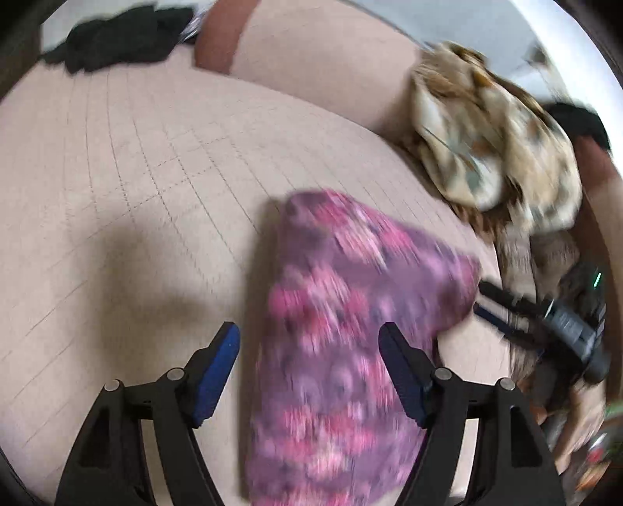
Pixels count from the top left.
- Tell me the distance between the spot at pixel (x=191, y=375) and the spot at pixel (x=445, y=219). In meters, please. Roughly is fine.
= 0.47
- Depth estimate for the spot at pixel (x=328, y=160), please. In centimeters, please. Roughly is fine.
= 32
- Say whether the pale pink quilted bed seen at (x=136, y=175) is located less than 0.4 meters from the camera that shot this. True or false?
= True
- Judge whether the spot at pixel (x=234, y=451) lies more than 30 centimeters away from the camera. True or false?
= False
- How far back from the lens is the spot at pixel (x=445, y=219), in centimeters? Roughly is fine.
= 40
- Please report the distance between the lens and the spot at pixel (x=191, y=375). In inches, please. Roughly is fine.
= 3
